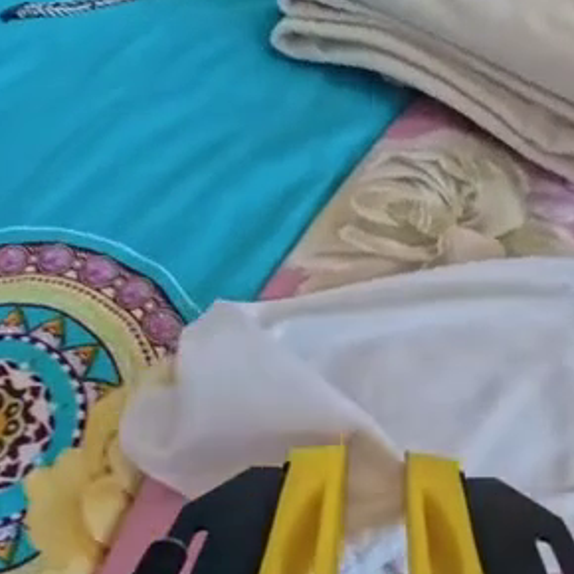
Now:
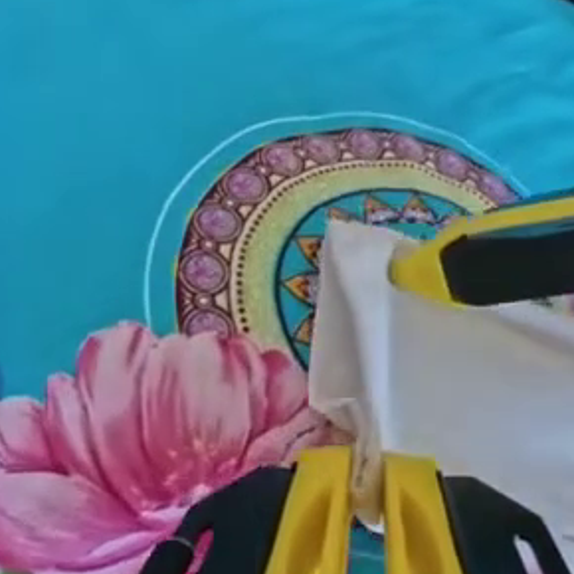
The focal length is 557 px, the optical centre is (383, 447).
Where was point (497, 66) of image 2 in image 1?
[83, 112]
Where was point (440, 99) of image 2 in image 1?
[6, 192]
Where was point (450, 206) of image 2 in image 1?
[11, 309]
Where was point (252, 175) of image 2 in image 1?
out of view
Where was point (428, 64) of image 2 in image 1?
out of view
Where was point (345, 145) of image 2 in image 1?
out of view
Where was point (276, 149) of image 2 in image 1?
out of view
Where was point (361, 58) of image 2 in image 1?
out of view
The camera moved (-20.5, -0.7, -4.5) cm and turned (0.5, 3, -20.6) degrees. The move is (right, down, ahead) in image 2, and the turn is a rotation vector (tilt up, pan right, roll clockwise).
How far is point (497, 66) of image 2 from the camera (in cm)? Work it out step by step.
Same point in image 1: (83, 112)
Lens distortion: too large to triangulate
Depth ≈ 33.9 cm
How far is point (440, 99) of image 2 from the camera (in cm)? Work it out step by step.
Same point in image 1: (6, 192)
Lens distortion: too large to triangulate
Depth ≈ 30.3 cm
